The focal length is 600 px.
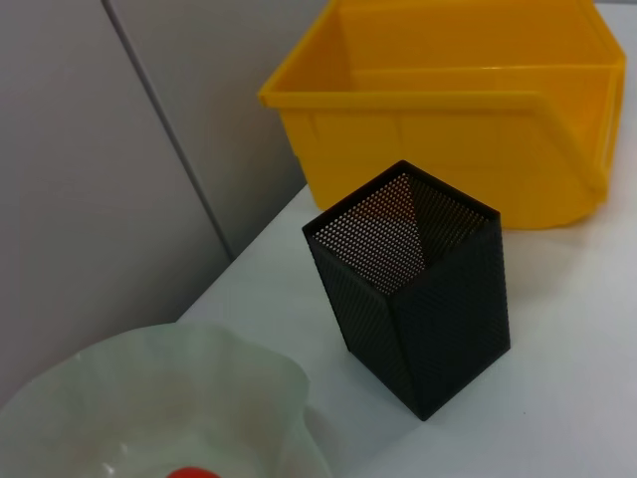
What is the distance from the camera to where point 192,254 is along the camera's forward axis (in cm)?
48.9

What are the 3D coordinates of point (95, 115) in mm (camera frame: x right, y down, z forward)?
(-138, -81, 390)

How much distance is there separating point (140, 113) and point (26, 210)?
10.3 centimetres

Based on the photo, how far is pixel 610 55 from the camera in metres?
0.430

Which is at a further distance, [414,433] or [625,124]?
[625,124]

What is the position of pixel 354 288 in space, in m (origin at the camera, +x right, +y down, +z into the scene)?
(0.021, 0.023, 0.296)

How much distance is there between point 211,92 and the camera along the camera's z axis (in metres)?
0.473

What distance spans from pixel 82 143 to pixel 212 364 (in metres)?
0.163

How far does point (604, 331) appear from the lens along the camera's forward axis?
1.152ft

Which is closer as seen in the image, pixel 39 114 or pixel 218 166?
pixel 39 114

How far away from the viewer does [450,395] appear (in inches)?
13.45

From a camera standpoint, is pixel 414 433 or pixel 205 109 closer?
pixel 414 433

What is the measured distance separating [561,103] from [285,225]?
23.1 centimetres

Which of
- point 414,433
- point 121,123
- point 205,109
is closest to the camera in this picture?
point 414,433

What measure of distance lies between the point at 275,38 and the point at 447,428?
35.9 centimetres

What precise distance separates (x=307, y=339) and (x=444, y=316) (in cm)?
12.7

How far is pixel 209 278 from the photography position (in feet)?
1.676

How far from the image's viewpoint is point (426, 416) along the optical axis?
1.106ft

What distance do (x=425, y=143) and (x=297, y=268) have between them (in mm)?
134

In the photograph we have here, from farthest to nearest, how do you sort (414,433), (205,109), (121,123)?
(205,109) > (121,123) > (414,433)

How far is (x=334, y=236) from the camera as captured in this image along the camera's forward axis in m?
0.328

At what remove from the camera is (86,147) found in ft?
1.278

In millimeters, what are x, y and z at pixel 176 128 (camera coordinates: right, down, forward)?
(-99, -83, 449)
